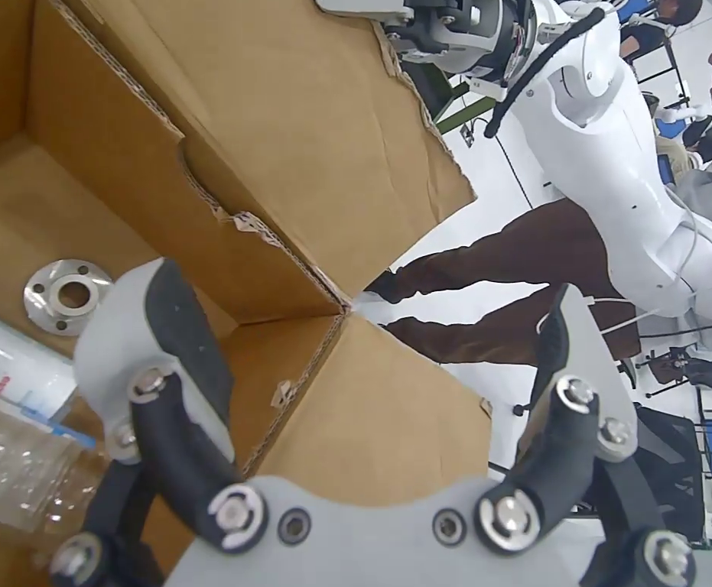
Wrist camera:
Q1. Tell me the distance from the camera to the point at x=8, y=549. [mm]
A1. 231 millimetres from the camera.

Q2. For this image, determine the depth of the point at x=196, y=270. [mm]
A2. I'd estimate 306 millimetres.

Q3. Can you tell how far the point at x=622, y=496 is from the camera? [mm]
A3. Maybe 71 millimetres.

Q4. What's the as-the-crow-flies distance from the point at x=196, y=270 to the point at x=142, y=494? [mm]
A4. About 250 millimetres.

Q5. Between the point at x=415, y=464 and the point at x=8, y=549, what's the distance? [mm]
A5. Around 267 millimetres, point to point.

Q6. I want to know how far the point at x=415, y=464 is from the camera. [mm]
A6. 214 millimetres, roughly.

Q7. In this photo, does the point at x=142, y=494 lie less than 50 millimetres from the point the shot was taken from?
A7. no

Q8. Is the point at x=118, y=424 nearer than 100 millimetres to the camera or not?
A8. yes

